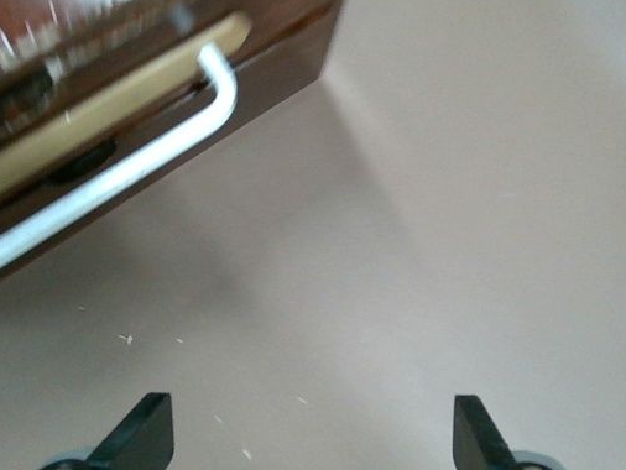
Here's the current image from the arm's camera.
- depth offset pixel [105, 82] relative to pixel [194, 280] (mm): -166
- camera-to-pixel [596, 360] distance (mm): 389
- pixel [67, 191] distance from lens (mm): 257
